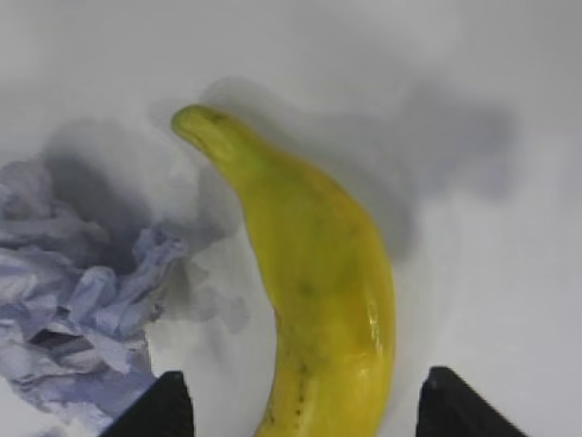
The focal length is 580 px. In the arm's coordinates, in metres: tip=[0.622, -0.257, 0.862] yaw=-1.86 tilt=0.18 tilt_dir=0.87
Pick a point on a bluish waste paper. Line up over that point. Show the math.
Bluish waste paper: at (50, 316)
Where the gripper would land: (316, 322)
Gap right in the image ~ -0.071 m
Gap up in the image ~ -0.001 m
Image right, in the arm's axes = (cos(yaw), sin(yaw)) = (cos(-1.86), sin(-1.86)) = (-0.285, -0.958)
Image up, in the arm's axes = (-sin(yaw), cos(yaw)) = (0.958, -0.285)
Move = gap right * image right + gap up * image up = -0.071 * (-0.285, -0.958) + (-0.001) * (0.958, -0.285) = (0.019, 0.068) m
Target = tip + move = (0.622, -0.257) + (0.019, 0.068) = (0.641, -0.189) m
Length of the move = sqrt(0.019**2 + 0.068**2) = 0.071 m
Lined up to begin with (within 0.02 m)? 0.071 >= 0.02, so no
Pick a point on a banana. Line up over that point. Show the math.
Banana: at (315, 241)
Where the gripper would land: (316, 322)
Gap right in the image ~ -0.002 m
Gap up in the image ~ 0.019 m
Image right, in the arm's axes = (cos(yaw), sin(yaw)) = (cos(-1.86), sin(-1.86)) = (-0.285, -0.958)
Image up, in the arm's axes = (-sin(yaw), cos(yaw)) = (0.958, -0.285)
Move = gap right * image right + gap up * image up = -0.002 * (-0.285, -0.958) + 0.019 * (0.958, -0.285) = (0.019, -0.003) m
Target = tip + move = (0.622, -0.257) + (0.019, -0.003) = (0.641, -0.260) m
Length of the move = sqrt(0.019**2 + (-0.003)**2) = 0.019 m
Lined up to begin with (within 0.02 m)? 0.019 < 0.02, so yes
